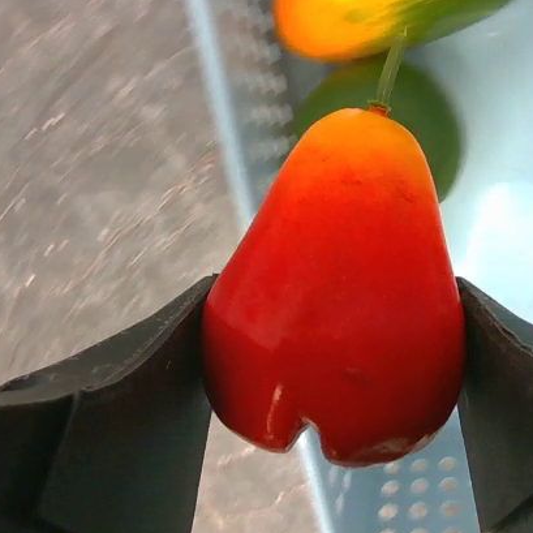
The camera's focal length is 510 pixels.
In order to be centred horizontally, the green fruit at <421, 107> would have to be shifted to the left.
the green fruit at <421, 107> is the destination; in depth from the camera, the red-orange pear-shaped fruit at <334, 314> goes farther
To place the green fruit at <421, 107> at the red-orange pear-shaped fruit at <334, 314>, the robot would have to move it horizontally to the left in the image.
In image terms, the vertical direction the red-orange pear-shaped fruit at <334, 314> must move to reach the green fruit at <421, 107> is up.
